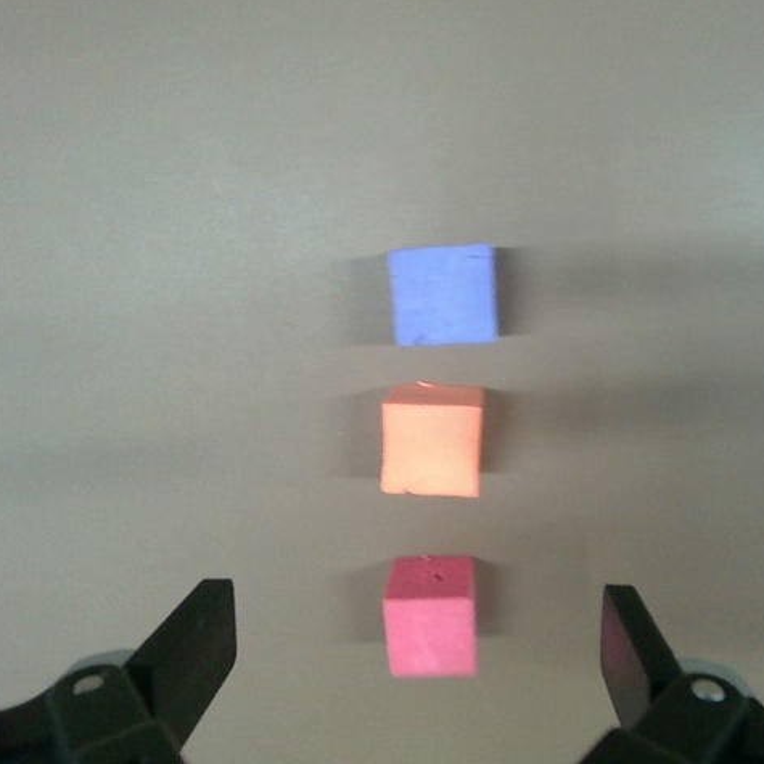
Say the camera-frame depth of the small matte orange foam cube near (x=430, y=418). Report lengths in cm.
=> approx. 39.9 cm
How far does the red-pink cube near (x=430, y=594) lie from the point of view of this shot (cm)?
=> approx. 42.7 cm
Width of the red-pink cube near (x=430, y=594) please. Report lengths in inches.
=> approx. 2.4 in
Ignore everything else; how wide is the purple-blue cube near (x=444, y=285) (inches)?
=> approx. 2.4 in
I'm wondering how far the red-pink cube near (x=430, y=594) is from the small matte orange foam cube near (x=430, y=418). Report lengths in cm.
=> approx. 12.5 cm
